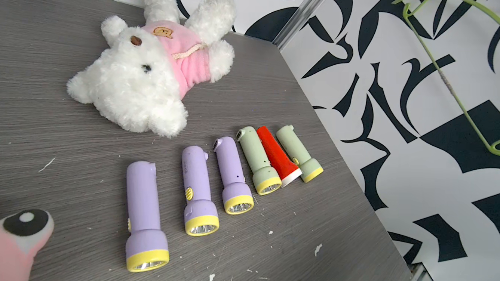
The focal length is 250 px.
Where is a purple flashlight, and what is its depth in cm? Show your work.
Pixel: (238, 199)
Endpoints: (223, 136), (241, 213)
Size in pixels = √((241 - 223)² + (213 - 136)²) = 79 px
True size ≈ 12.2 cm
Depth = focal length · true size / size in pixels = 250 · 12.2 / 79 = 38.6 cm
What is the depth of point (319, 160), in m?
0.622
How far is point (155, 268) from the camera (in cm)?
29.7
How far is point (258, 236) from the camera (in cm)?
40.7
